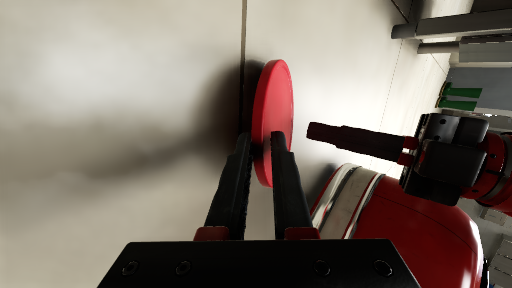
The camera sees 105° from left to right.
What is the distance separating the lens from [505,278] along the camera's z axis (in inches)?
165.62

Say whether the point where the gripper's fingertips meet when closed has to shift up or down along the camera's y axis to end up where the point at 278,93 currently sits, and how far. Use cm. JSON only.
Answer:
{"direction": "up", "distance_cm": 4.5}

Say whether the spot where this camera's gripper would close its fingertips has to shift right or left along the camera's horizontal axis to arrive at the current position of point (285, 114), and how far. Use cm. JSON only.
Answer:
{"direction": "right", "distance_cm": 2.8}

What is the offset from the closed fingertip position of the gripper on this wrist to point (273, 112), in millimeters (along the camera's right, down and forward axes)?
(10, -25, 8)

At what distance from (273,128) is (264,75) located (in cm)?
4.8

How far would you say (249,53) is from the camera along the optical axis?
0.637ft

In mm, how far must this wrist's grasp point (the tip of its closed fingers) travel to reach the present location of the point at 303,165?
190

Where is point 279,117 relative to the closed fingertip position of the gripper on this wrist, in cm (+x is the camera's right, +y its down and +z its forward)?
(1.8, -2.4, 3.0)

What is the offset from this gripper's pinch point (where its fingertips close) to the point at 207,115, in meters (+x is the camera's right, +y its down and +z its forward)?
(-0.049, -0.023, 0.010)

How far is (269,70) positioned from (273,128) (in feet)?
0.16

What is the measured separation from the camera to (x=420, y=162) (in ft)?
0.58

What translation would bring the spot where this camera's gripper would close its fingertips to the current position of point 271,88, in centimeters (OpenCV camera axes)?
(0.8, -4.3, -0.3)

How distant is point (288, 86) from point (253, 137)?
4.13 inches

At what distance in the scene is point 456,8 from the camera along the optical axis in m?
1.36

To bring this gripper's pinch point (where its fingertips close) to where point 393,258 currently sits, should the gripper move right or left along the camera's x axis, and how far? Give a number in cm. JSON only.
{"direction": "right", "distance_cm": 3.1}

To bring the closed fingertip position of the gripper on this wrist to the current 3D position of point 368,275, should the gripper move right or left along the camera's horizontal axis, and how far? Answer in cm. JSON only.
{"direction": "right", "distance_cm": 2.3}

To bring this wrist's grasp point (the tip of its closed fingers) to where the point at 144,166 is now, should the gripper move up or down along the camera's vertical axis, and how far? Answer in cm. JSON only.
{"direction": "down", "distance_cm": 2.0}

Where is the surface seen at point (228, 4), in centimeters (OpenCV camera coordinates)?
(-2.3, -11.6, 16.5)

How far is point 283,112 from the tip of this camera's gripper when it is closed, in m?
0.06

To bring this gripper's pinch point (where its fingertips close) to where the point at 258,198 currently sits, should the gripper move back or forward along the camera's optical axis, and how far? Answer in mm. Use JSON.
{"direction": "forward", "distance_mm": 100}
